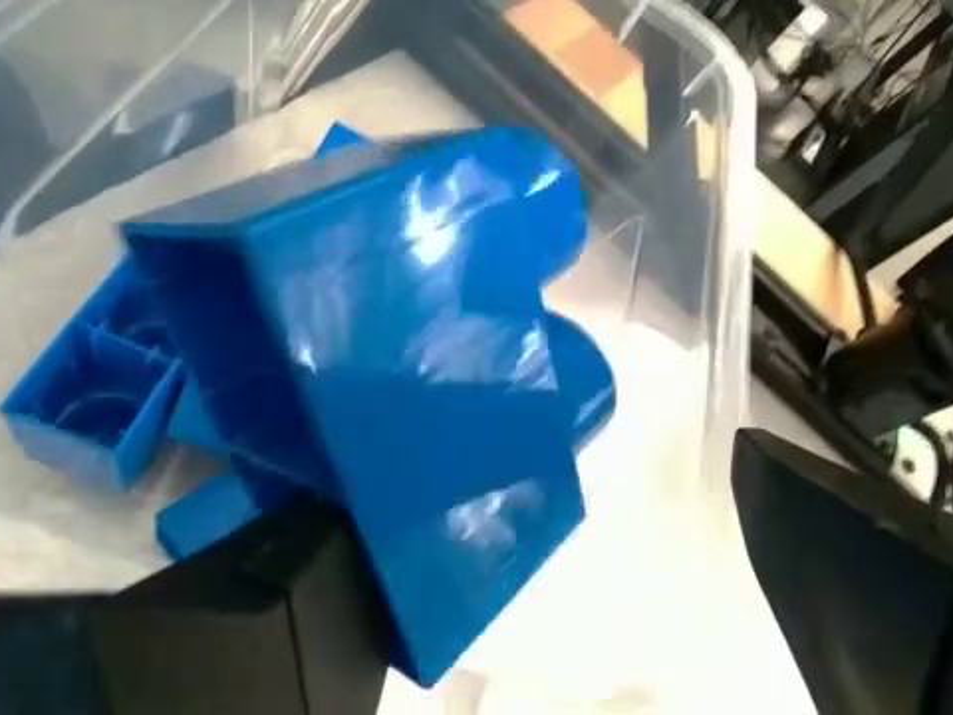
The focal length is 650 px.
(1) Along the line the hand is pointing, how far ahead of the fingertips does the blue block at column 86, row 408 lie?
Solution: That'd be 7.7 cm.
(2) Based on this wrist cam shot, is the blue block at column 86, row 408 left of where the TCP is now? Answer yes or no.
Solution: Yes
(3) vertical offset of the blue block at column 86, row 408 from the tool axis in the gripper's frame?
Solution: The gripper should go 2.6 cm down.
